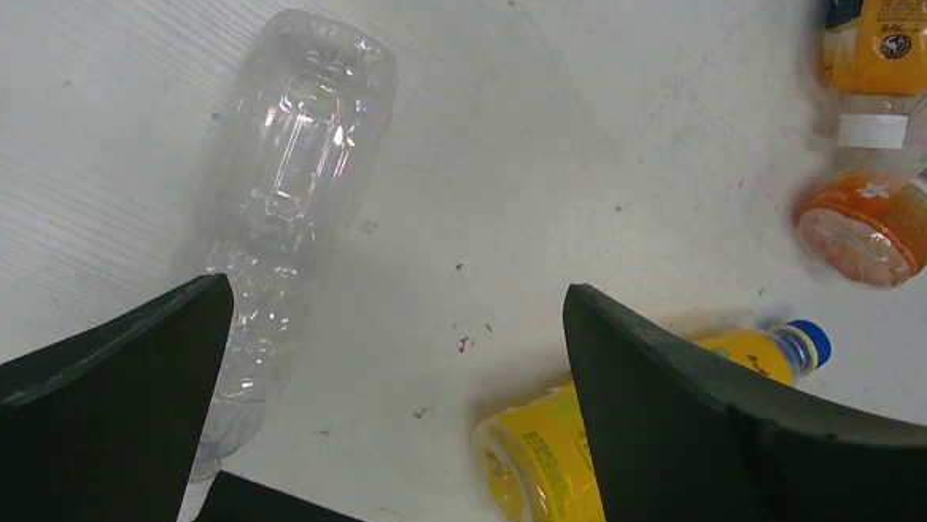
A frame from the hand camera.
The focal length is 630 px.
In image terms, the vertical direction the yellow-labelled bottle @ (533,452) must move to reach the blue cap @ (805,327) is up.
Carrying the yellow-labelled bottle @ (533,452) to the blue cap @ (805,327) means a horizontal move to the right in the frame.
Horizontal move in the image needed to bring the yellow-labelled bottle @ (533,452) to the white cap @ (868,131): right.
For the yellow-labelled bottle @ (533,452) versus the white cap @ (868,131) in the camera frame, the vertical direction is down.
